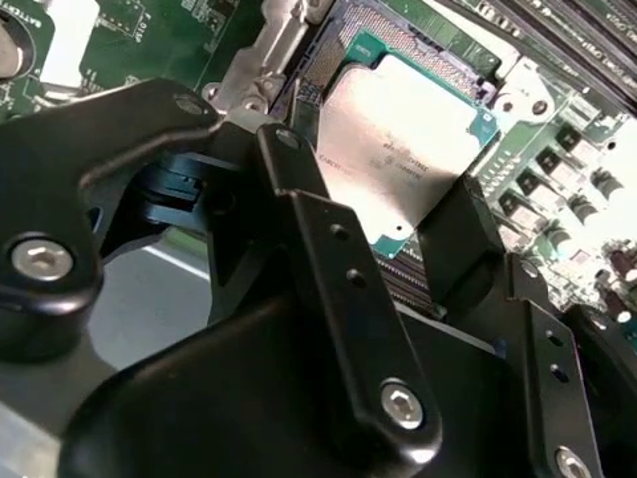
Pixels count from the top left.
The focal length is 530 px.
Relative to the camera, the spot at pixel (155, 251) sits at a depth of 8 inches.
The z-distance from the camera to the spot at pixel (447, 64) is 7 inches.
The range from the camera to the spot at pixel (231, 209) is 5 inches.
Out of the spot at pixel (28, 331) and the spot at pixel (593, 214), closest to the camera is the spot at pixel (28, 331).
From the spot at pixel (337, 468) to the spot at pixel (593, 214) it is 7 inches.
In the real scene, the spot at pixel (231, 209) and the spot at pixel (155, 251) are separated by 4 inches, point to point.
